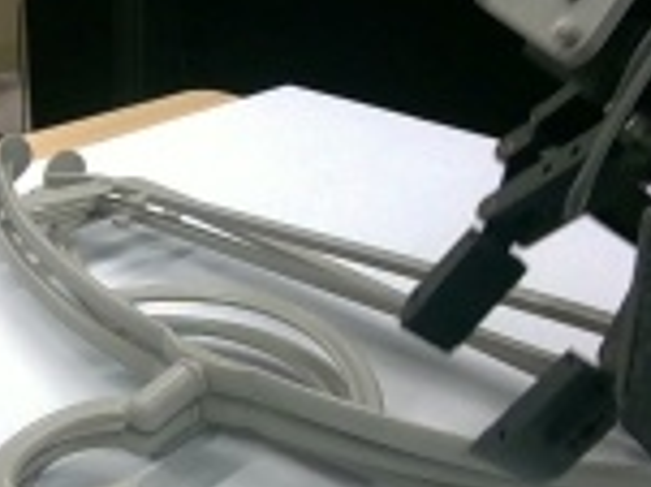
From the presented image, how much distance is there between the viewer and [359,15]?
1285mm

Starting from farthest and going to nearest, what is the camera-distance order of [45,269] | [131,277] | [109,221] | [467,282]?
[109,221]
[131,277]
[45,269]
[467,282]

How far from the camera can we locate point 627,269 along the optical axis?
0.484 m

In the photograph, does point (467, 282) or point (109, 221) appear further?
point (109, 221)

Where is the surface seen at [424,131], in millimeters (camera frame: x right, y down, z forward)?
(66, -79, 664)

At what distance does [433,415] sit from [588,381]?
0.117 metres

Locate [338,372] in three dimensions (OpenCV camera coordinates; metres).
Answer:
(0.003, 0.049, 0.362)

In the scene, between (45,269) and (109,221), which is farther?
(109,221)

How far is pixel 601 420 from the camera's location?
25.6 centimetres

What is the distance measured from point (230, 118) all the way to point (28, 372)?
34.2 centimetres

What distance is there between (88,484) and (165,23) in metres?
1.297

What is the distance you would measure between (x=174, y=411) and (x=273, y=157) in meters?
0.304

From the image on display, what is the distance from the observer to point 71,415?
1.014 feet

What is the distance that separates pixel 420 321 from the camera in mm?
307

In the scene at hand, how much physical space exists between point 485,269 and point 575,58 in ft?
0.281

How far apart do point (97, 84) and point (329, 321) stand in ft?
4.178

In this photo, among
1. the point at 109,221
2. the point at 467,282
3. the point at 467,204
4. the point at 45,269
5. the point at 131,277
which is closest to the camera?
the point at 467,282

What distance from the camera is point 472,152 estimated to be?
0.625 m

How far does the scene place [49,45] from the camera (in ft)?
4.931

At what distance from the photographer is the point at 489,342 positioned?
375mm

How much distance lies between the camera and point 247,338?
378 millimetres

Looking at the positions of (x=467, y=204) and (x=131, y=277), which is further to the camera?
(x=467, y=204)

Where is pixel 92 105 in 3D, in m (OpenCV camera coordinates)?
(-0.410, -0.242, 1.594)
